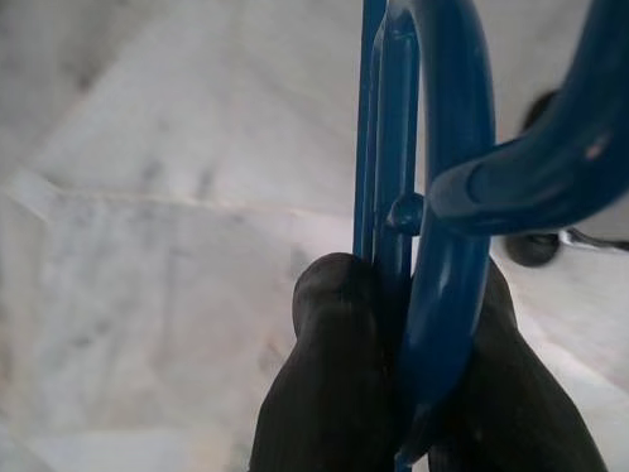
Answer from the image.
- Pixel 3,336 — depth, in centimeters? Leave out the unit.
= 71.7
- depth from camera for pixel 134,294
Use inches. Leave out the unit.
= 26.6
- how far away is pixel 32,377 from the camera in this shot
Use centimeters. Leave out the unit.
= 72.6
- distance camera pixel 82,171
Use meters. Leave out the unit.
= 0.649
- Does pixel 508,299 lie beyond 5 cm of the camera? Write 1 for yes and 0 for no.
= 1
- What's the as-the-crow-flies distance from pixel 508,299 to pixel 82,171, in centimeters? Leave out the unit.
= 66.3
